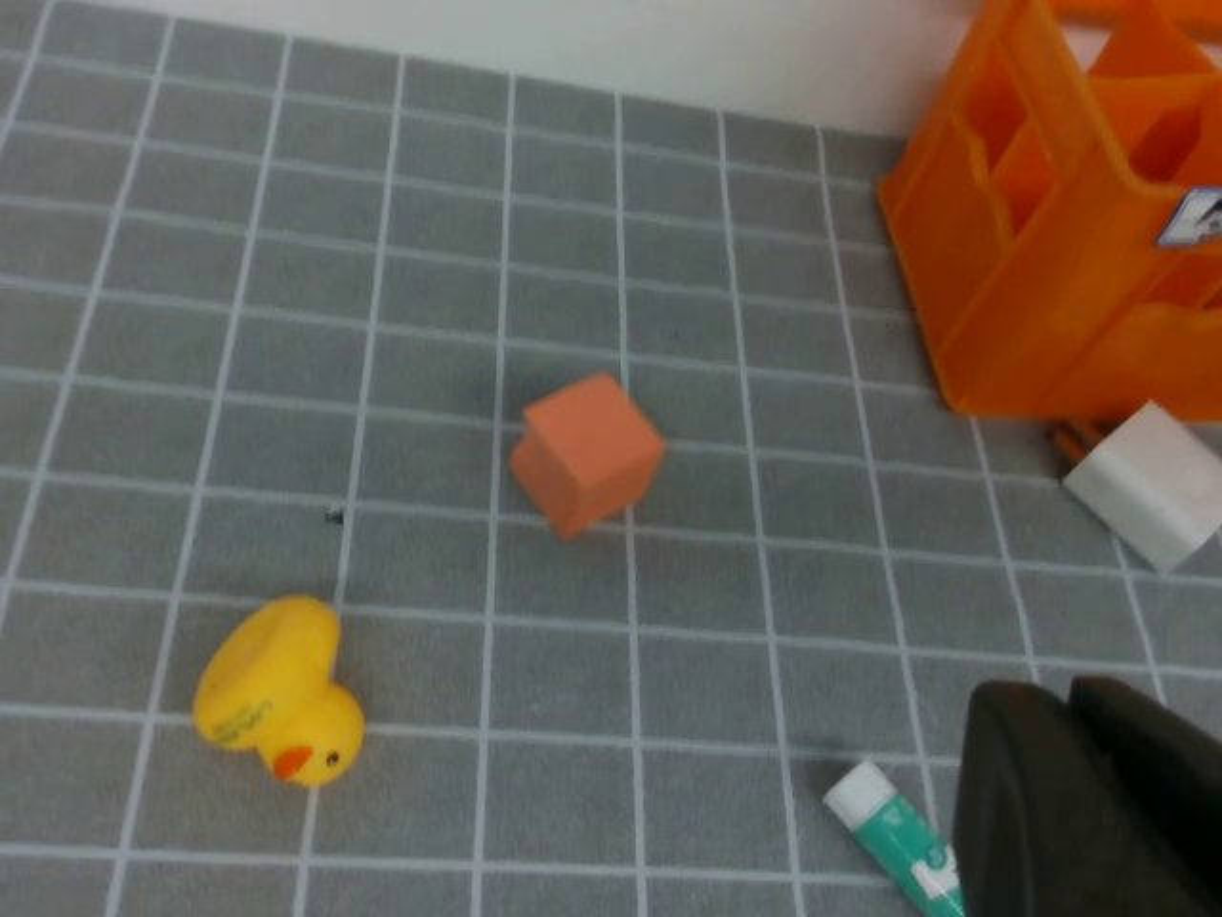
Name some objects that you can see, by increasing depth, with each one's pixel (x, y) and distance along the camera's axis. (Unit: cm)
1. yellow rubber duck: [268, 688]; 31.4 cm
2. green and white tube: [865, 801]; 35.7 cm
3. orange cube: [587, 453]; 38.3 cm
4. orange plastic bin: [1032, 203]; 43.2 cm
5. white block: [1156, 484]; 43.9 cm

